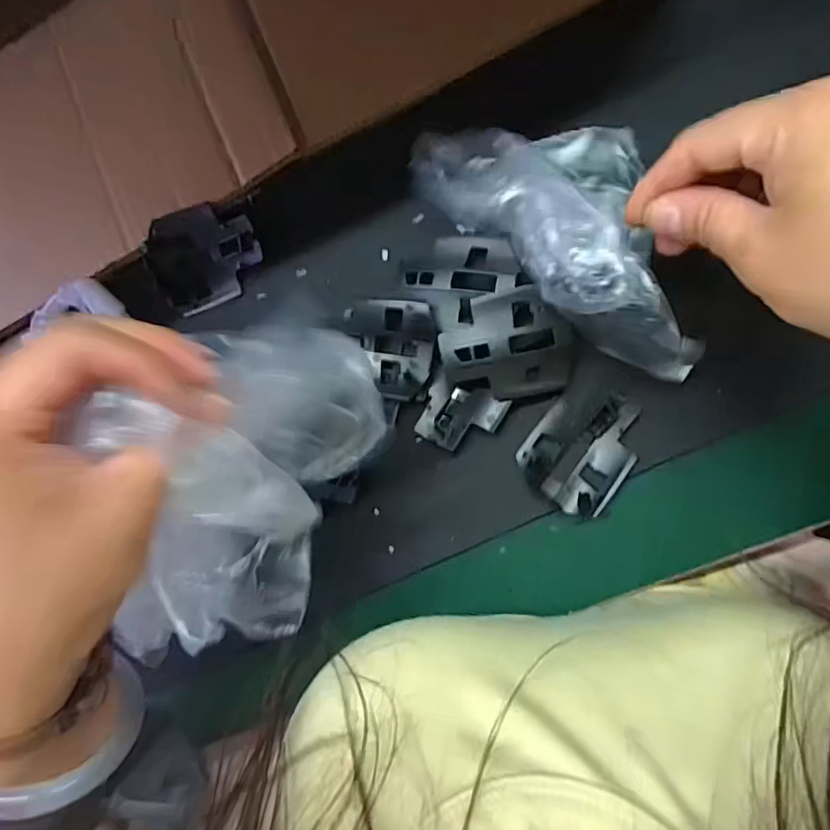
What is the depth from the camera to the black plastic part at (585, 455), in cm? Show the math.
Edges: (625, 396), (548, 500)
Physical span across the view ≈ 6.9 cm
Span in pixels = √((625 − 548)² + (500 − 396)²) = 129 px
Focal length ≈ 550 px
Depth = focal length × physical span / span in pixels = 550 × 6.9 / 129 = 29.4 cm
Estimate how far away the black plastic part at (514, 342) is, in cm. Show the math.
Edges: (438, 342), (573, 342)
Physical span across the view ≈ 6.9 cm
Span in pixels = 573 − 438 = 135 px
Depth = focal length × physical span / span in pixels = 550 × 6.9 / 135 = 28.1 cm
